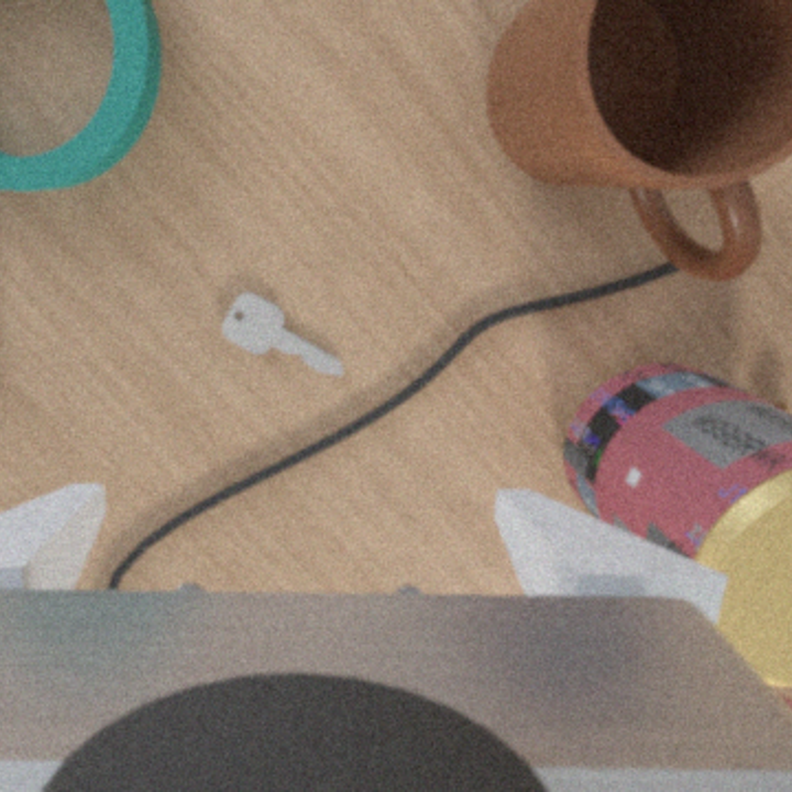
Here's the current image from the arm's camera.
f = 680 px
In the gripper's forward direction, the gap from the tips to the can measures 0.02 metres.
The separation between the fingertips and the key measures 0.13 metres.
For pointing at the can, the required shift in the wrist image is down.
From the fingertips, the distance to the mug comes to 0.21 metres.
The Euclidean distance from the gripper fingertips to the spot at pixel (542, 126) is 0.14 metres.
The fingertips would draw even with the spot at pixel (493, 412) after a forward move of 0.13 metres.
